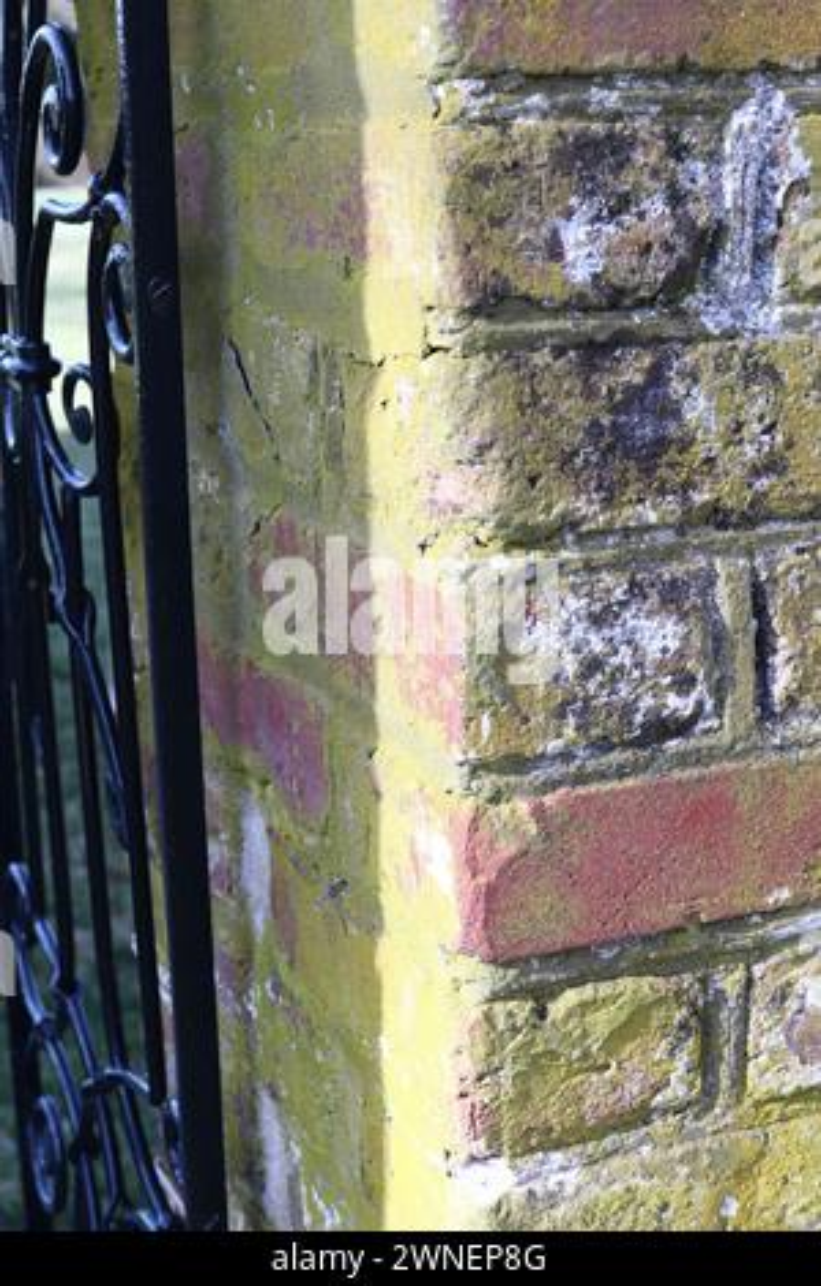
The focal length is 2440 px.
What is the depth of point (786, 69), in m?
0.856
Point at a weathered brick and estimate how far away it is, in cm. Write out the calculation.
Location: (578, 212)
Endpoints: (444, 228), (721, 195)
Size in pixels = √((721 − 444)² + (228 − 195)²) = 279 px
Physical size ≈ 9.5 cm
Depth = focal length × physical size ÷ size in pixels = 2440 × 9.5 ÷ 279 = 83.1 cm
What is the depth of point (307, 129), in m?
0.918
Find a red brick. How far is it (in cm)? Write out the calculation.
Location: (269, 729)
Endpoints: (201, 647), (327, 808)
Size in pixels = √((327 − 201)² + (808 − 647)²) = 204 px
Physical size ≈ 8.7 cm
Depth = focal length × physical size ÷ size in pixels = 2440 × 8.7 ÷ 204 = 104.1 cm
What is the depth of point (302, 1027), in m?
1.069
